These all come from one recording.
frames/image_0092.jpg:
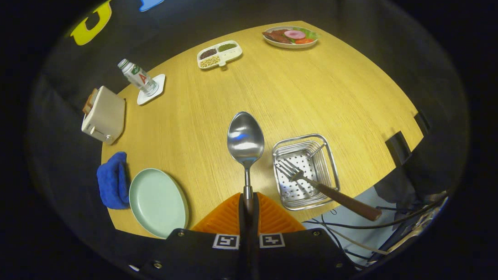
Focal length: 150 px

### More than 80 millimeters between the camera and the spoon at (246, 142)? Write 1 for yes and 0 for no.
1

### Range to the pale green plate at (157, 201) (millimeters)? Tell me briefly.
Around 279 millimeters.

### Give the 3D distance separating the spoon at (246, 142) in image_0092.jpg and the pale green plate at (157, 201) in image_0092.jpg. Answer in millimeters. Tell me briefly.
It's about 300 millimeters.

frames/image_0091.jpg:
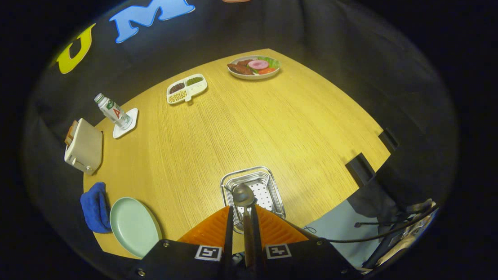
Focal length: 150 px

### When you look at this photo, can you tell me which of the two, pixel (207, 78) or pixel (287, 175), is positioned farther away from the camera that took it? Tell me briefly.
The farther one is pixel (207, 78).

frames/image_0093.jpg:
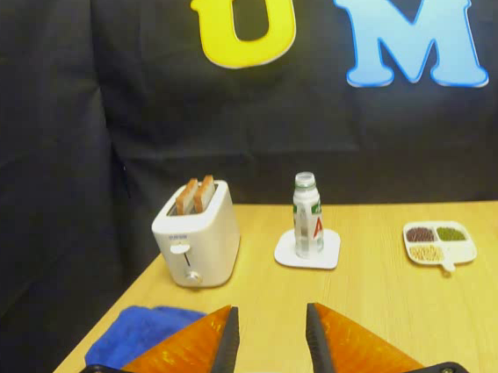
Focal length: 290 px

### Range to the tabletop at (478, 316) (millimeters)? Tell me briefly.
Depth: 321 millimeters.

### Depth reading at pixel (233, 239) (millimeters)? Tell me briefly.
The depth is 650 millimeters.

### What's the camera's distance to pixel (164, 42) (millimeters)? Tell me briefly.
I'd estimate 748 millimeters.

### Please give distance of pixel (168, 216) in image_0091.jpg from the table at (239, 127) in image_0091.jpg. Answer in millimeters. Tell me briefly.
It's about 303 millimeters.

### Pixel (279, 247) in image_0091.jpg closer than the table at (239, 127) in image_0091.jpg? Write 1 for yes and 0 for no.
1

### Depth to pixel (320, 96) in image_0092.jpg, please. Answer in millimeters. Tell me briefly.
It's about 307 millimeters away.

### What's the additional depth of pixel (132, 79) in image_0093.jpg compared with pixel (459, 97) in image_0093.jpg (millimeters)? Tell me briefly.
Pixel (132, 79) in image_0093.jpg sits 275 millimeters further back.

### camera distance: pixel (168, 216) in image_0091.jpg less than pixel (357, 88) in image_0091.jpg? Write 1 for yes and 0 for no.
1

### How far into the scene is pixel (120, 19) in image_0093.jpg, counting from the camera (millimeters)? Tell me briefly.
Its depth is about 748 millimeters.

